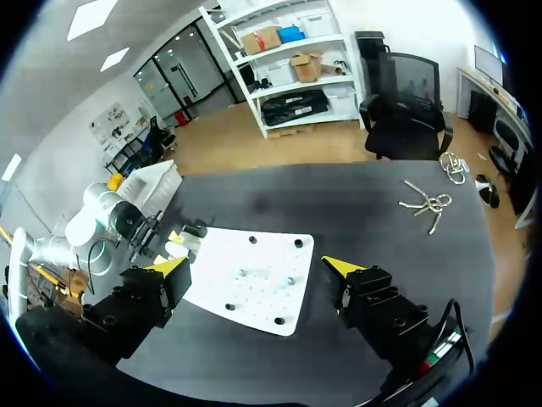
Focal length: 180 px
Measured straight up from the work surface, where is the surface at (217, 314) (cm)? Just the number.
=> 0.0
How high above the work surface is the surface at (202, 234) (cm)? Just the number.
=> 2.4
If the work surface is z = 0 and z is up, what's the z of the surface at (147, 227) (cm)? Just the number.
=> 8.9
